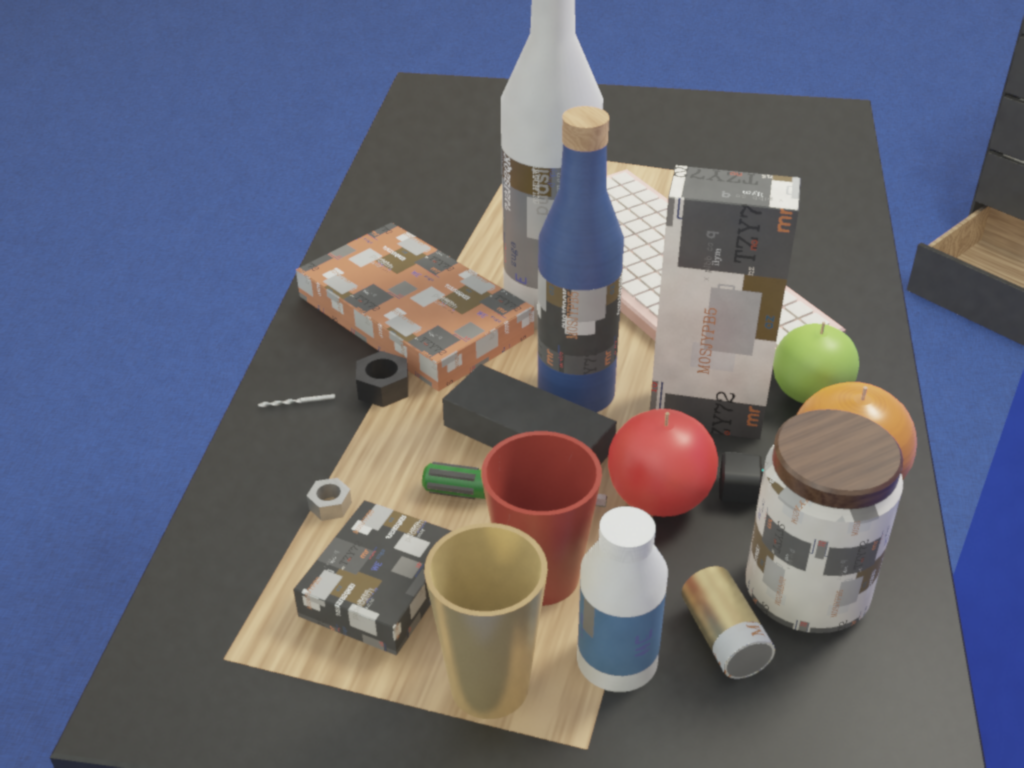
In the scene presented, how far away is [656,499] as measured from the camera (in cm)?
78.2

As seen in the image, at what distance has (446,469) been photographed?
826 mm

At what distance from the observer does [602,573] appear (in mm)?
659

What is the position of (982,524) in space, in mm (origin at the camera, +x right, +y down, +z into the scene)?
(636, 190, 1619)

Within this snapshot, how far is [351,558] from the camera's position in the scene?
0.754m

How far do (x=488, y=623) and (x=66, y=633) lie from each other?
1309mm

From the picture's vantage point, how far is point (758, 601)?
748 millimetres

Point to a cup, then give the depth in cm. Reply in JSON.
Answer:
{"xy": [487, 638], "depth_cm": 63.5}

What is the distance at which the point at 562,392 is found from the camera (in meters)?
0.887

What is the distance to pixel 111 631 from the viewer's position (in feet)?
5.728

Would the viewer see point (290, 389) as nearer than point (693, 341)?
No

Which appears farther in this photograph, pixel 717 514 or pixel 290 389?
pixel 290 389

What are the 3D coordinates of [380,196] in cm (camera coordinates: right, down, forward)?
(-12.6, -18.0, 114.7)

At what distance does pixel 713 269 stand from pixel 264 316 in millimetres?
1664

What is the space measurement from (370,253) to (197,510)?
292 millimetres

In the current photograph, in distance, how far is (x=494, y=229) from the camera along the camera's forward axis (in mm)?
1099

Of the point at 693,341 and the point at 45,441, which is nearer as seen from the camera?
the point at 693,341

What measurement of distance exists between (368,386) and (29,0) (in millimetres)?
3188
